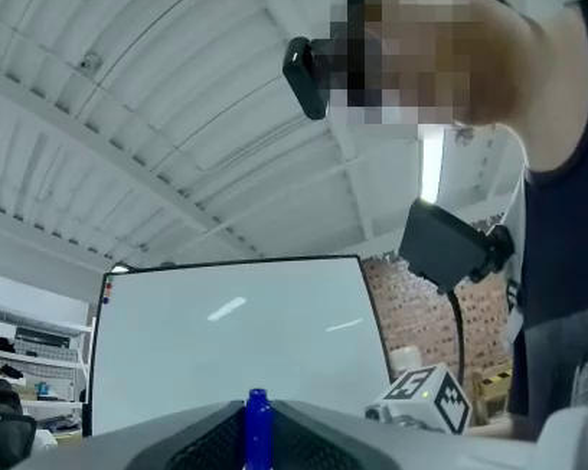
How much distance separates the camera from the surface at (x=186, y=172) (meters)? 1.711 m.
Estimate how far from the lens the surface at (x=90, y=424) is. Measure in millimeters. 346 mm.
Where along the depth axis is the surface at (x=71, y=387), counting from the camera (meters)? 1.153 m.
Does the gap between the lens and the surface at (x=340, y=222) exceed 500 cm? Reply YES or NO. NO.
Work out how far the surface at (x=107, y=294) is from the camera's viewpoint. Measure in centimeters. 65.8 cm.
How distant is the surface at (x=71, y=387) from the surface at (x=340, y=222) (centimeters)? 367.7 cm.
